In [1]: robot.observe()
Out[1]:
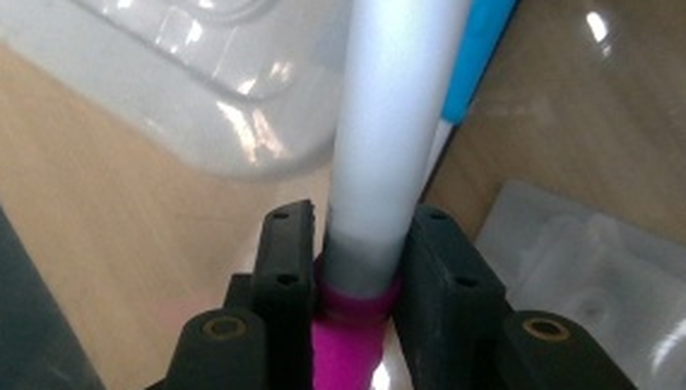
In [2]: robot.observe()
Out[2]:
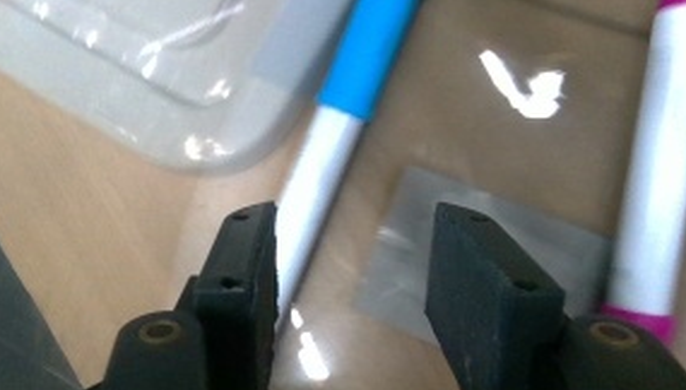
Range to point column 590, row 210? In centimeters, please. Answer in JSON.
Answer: {"result_cm": 16.5}
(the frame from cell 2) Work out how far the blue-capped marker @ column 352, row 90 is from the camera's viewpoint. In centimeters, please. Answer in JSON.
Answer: {"result_cm": 16.0}
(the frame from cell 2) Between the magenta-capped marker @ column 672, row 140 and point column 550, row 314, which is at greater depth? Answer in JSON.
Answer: {"result": "magenta-capped marker @ column 672, row 140"}
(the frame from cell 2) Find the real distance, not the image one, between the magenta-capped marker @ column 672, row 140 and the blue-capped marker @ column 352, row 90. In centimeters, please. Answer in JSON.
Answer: {"result_cm": 8.8}
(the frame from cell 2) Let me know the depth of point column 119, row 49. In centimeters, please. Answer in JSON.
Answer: {"result_cm": 18.1}
